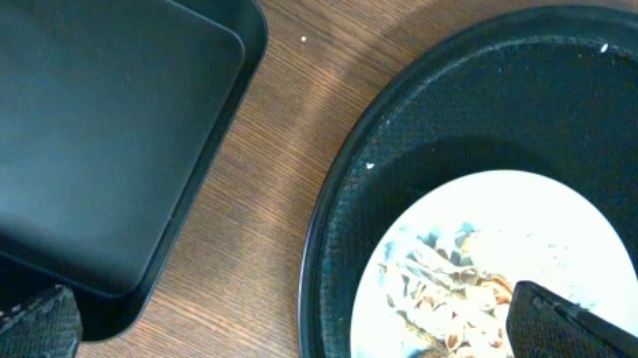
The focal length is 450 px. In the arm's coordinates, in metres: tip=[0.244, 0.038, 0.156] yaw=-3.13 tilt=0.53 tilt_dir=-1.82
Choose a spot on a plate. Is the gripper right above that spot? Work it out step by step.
Plate: at (570, 232)
Spot straight below the gripper: (253, 225)
Gap right in the picture: about 0.201 m
Gap up in the picture: about -0.006 m
Picture right, in the arm's axes = (cos(yaw), sin(yaw)) = (cos(-3.13), sin(-3.13)) = (-1.000, -0.012)
Picture up, in the arm's axes = (-sin(yaw), cos(yaw)) = (0.012, -1.000)
Move = gap right * picture right + gap up * picture up = 0.201 * (-1.000, -0.012) + (-0.006) * (0.012, -1.000) = (-0.201, 0.004) m
Goal = tip + move = (0.244, 0.038) + (-0.201, 0.004) = (0.043, 0.042) m
Distance to move = sqrt((-0.201)^2 + 0.004^2) = 0.201 m
Lined up (within 0.02 m)? 0.201 >= 0.02, so no
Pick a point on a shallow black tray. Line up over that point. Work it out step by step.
Shallow black tray: at (25, 82)
Spot straight below the gripper: (253, 225)
Gap right in the picture: about -0.126 m
Gap up in the picture: about 0.078 m
Picture right, in the arm's axes = (cos(yaw), sin(yaw)) = (cos(-3.13), sin(-3.13)) = (-1.000, -0.012)
Picture up, in the arm's axes = (-sin(yaw), cos(yaw)) = (0.012, -1.000)
Move = gap right * picture right + gap up * picture up = -0.126 * (-1.000, -0.012) + 0.078 * (0.012, -1.000) = (0.127, -0.076) m
Goal = tip + move = (0.244, 0.038) + (0.127, -0.076) = (0.371, -0.038) m
Distance to move = sqrt(0.127^2 + (-0.076)^2) = 0.148 m
Lined up before the move (within 0.02 m)? 0.148 >= 0.02, so no
